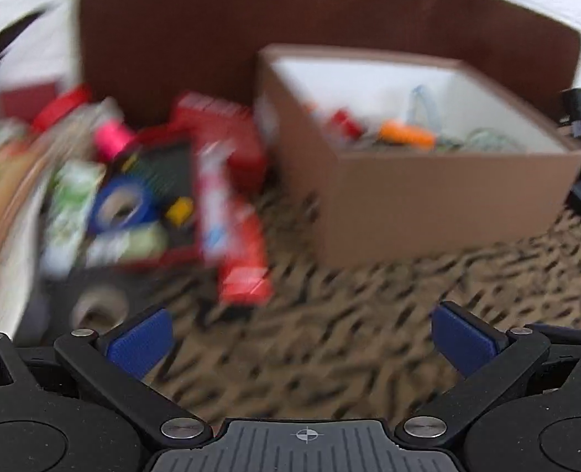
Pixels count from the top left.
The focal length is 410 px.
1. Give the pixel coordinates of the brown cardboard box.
(442, 199)
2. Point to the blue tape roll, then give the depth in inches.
(121, 207), 12 inches
